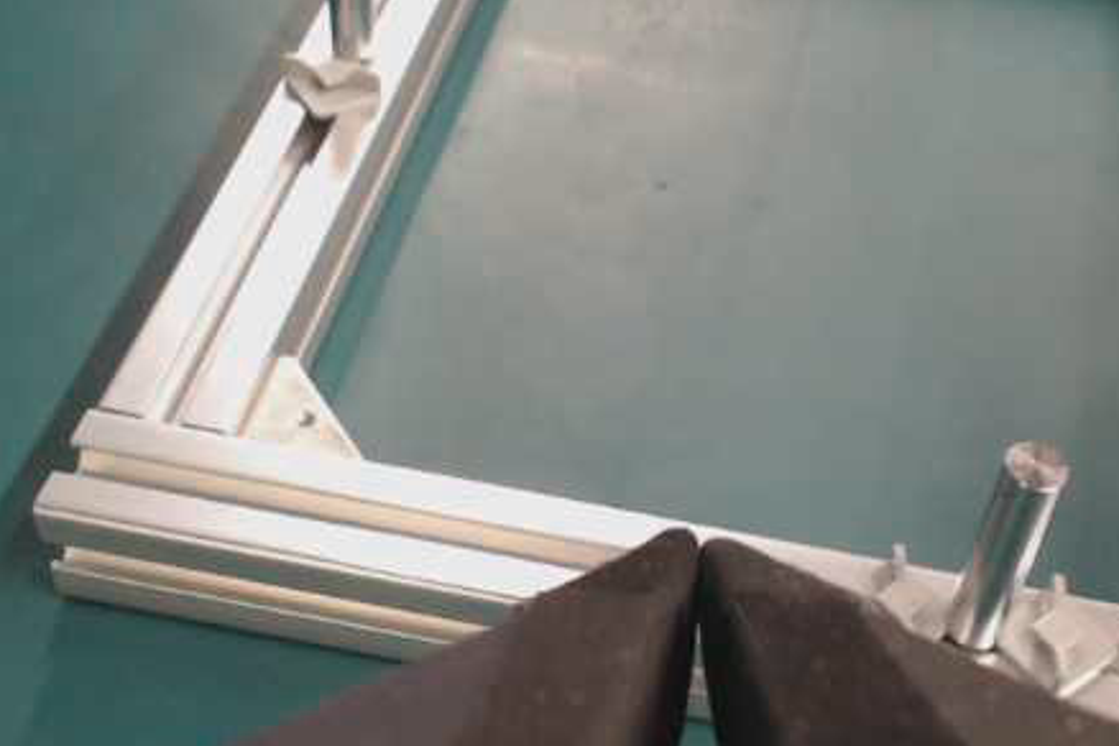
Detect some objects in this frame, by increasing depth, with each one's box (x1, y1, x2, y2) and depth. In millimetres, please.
silver metal rod: [948, 442, 1068, 651], 309 mm
metal clip: [999, 575, 1119, 697], 340 mm
metal clip: [869, 544, 948, 641], 347 mm

